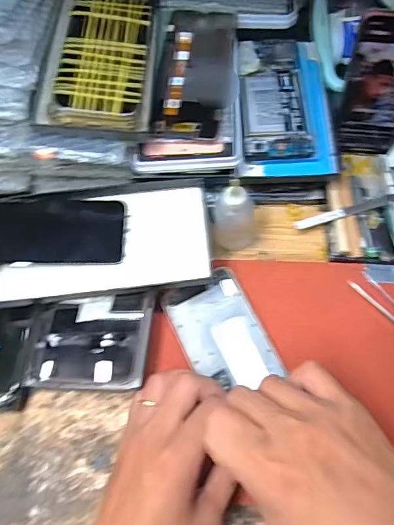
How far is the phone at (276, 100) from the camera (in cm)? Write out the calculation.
Opposite edges: (271, 41), (279, 159)
Physical size across the view ≈ 12.6 cm
Size in pixels = √((279 − 271)² + (159 − 41)²) = 118 px
Focal length ≈ 430 px
Distance = focal length × physical size ÷ size in pixels = 430 × 12.6 ÷ 118 = 45.9 cm
